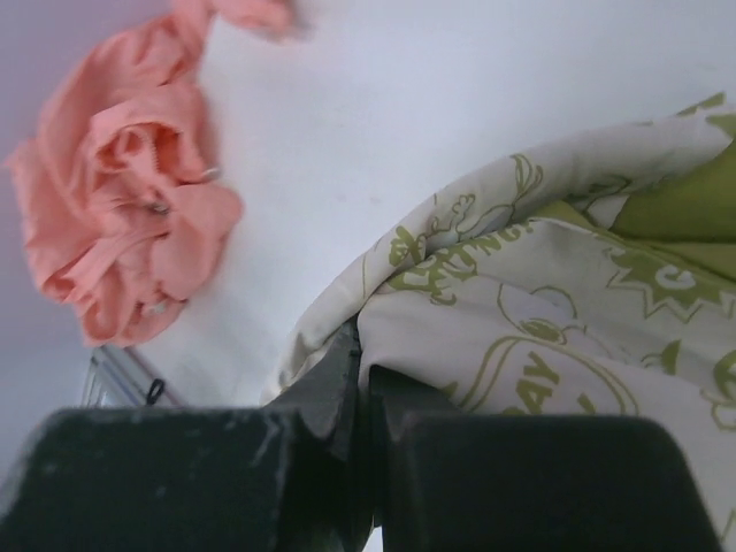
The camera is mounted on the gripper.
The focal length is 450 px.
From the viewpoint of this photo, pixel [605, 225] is 21.4 centimeters away.
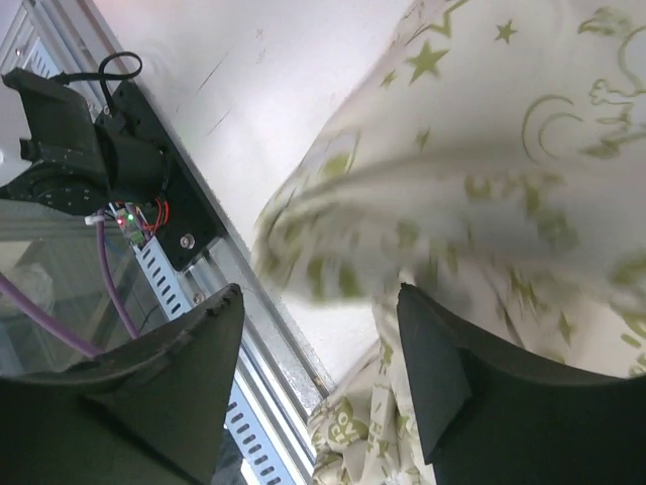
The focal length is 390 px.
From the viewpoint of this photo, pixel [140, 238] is 40.9 centimeters away.
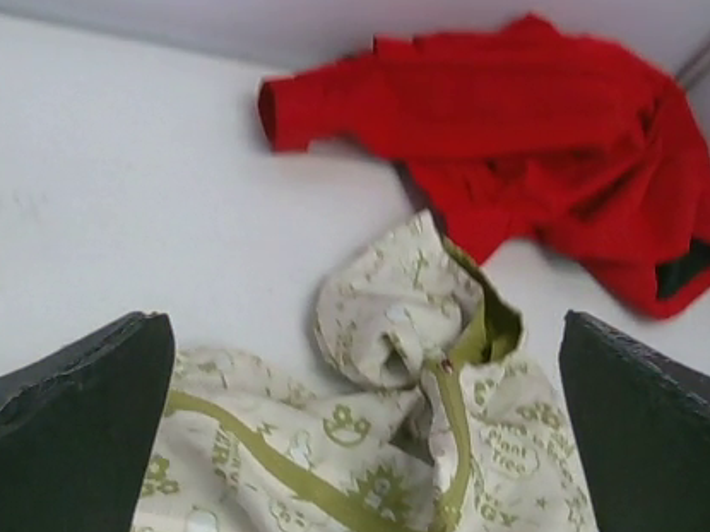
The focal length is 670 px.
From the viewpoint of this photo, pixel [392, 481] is 43.6 centimeters away.
